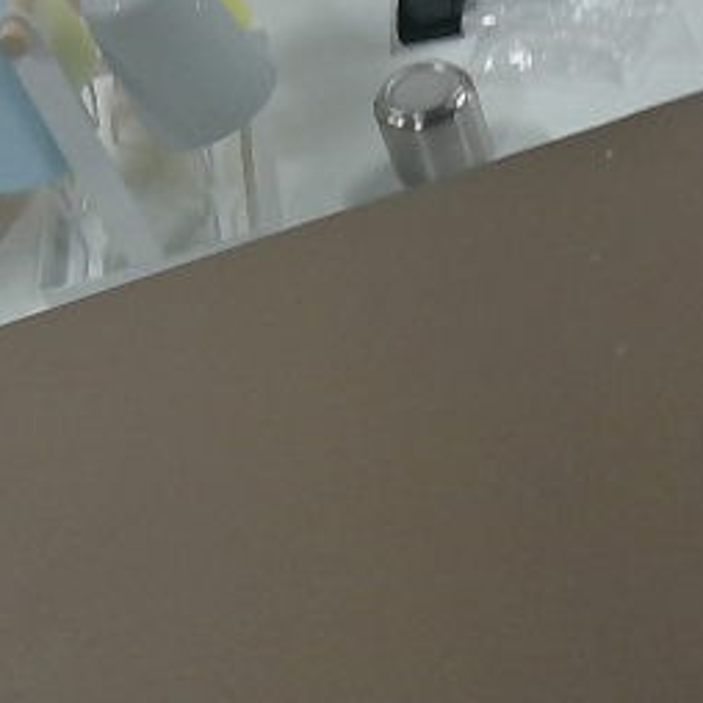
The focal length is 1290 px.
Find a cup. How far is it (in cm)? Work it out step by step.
Position in the image: (197, 76)
Edges: (122, 87), (226, 9)
Size in pixels = √((226 - 122)² + (87 - 9)²) = 130 px
Real size ≈ 6.0 cm
Depth = focal length · real size / size in pixels = 1290 · 6.0 / 130 = 59.5 cm
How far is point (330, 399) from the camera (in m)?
0.483
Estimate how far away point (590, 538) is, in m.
0.416
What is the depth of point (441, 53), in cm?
79.1
